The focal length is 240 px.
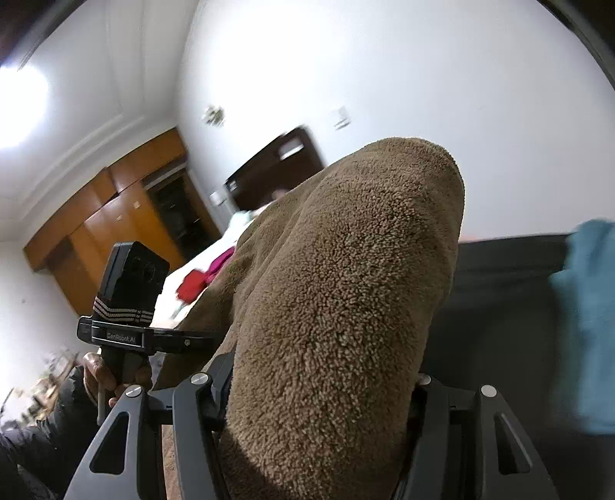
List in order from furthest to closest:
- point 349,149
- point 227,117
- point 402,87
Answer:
point 227,117, point 349,149, point 402,87

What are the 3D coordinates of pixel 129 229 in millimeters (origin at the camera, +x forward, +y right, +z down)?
(2808, -2787, -646)

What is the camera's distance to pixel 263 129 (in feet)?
4.690

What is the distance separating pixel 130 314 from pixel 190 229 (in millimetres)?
4419

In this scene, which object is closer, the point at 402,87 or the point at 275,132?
the point at 402,87

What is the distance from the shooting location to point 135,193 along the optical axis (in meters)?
2.790

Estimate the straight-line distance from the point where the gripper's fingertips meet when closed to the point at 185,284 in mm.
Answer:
1529

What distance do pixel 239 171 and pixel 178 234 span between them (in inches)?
98.00

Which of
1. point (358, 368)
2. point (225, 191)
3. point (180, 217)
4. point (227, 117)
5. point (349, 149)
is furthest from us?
point (180, 217)

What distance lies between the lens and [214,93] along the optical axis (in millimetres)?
1559

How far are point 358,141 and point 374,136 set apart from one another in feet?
0.324

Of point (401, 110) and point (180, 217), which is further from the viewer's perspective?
point (180, 217)

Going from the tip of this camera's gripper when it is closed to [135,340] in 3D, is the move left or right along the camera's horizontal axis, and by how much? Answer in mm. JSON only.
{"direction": "left", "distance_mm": 143}

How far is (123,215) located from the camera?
2.722 m

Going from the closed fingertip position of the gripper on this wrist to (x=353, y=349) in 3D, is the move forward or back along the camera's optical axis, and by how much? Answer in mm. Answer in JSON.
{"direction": "back", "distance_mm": 65}

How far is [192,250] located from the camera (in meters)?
3.850

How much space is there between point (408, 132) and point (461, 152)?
0.229 meters

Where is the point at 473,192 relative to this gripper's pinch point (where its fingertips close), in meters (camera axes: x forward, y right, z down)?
(0.584, 0.614, -0.335)

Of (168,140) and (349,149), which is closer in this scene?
(349,149)

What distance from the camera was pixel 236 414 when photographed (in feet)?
0.210

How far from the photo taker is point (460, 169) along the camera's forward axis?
0.701 metres

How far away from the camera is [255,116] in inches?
55.19

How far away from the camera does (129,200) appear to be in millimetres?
2745

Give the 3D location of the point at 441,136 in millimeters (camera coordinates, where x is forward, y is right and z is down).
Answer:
(679, 479, -497)

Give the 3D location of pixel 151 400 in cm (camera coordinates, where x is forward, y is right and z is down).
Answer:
(6.7, -6.2, 5.0)

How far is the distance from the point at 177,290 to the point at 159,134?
3.084 m

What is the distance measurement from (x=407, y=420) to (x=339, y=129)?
1215mm
